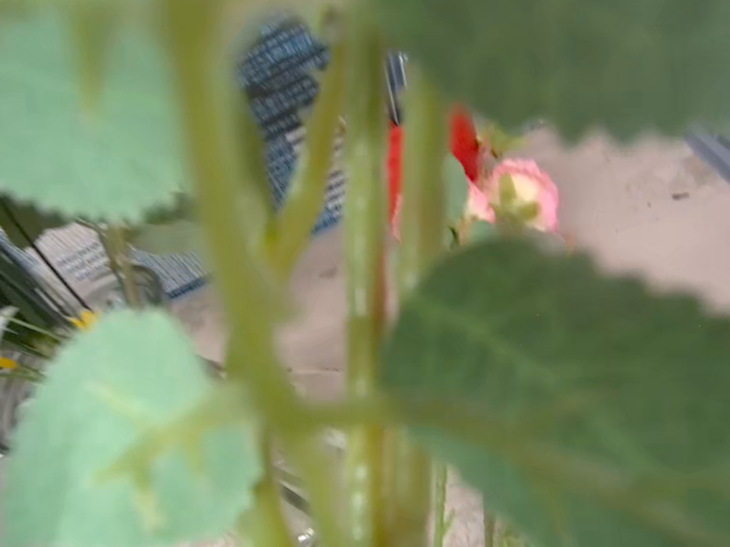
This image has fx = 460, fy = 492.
State how much farther from the camera the spot at pixel (684, 200) is than the spot at pixel (52, 304). Give it in centimetres. -> 14.9
What depth does the camera see the spot at pixel (726, 243) at in centimetres? -> 35.0
So how far away from us is the spot at pixel (717, 262) in this picture in centimetres? -> 34.4
Between the spot at pixel (726, 243) and the spot at pixel (717, 262), what's the distance in centimetres? -> 1.9
Is the spot at pixel (686, 212) more than 20 centimeters from where the picture was taken? Return a boolean. -> True
Length of the straight line joining the spot at pixel (684, 200) and the spot at pixel (686, 212) in centimetres? -> 1.3
